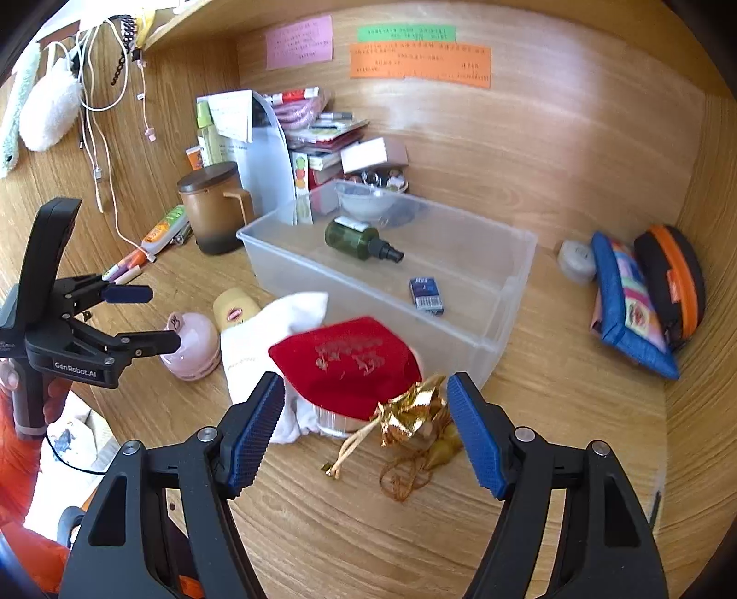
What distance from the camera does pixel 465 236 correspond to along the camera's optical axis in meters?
0.289

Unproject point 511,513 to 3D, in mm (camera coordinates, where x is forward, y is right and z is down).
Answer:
(44, 32, 46)

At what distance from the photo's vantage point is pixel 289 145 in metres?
0.335

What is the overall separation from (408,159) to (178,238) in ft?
1.273

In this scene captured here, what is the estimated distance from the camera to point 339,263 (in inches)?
13.18

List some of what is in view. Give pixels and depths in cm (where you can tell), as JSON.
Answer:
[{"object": "blue case", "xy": [627, 304]}, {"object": "wooden desk", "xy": [576, 369], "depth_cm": 21.6}, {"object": "clear plastic bin", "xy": [507, 277]}, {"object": "red pouch", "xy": [350, 364], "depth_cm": 14.1}]

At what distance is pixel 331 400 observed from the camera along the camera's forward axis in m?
0.135

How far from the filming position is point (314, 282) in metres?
0.229

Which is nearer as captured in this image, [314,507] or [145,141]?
[314,507]

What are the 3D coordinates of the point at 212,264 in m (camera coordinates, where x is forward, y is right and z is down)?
(0.349, -0.210, -0.058)

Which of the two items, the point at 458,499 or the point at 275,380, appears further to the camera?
the point at 458,499

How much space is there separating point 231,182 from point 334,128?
15.6 cm

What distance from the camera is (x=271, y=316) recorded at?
182 millimetres

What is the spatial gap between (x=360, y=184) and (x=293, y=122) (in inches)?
5.75

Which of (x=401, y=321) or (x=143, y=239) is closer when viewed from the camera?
(x=401, y=321)

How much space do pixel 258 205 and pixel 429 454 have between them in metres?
0.432

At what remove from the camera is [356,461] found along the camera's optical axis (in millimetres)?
177

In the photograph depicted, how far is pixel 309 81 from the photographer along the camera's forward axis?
0.360m
